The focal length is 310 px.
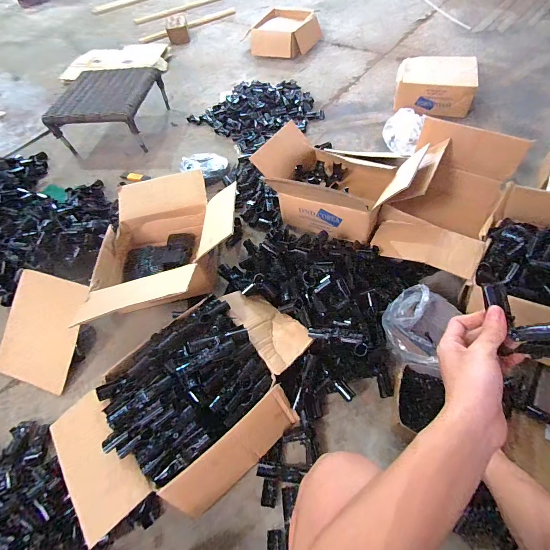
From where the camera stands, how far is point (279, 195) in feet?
3.402

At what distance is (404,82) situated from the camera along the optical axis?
135.6 cm

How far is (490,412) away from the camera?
11.67 inches

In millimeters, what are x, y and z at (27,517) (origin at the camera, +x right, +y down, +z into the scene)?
(-537, 525, 731)

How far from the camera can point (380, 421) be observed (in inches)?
30.10

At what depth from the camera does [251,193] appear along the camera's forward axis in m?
1.221

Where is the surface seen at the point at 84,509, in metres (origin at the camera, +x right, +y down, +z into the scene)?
(-0.365, 0.448, 0.639)

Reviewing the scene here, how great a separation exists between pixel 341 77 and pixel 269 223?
1120mm

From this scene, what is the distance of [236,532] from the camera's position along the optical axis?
69.7 centimetres

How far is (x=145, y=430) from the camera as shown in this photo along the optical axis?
0.656 meters

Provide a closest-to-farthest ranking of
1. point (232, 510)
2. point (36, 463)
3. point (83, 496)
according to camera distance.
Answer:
point (83, 496), point (232, 510), point (36, 463)

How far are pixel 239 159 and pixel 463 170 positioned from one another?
88.2cm

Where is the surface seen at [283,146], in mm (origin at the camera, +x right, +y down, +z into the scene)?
(31, -436, 1030)

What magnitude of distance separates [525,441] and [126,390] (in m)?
0.909

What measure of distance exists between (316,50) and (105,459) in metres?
2.304

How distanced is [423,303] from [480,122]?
42.14 inches

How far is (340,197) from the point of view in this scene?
0.941 metres

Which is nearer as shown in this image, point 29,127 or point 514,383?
point 514,383

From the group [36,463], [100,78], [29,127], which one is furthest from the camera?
[29,127]

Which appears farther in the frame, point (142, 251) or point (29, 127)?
point (29, 127)

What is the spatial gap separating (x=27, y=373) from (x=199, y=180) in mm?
766

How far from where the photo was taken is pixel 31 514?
0.731 m
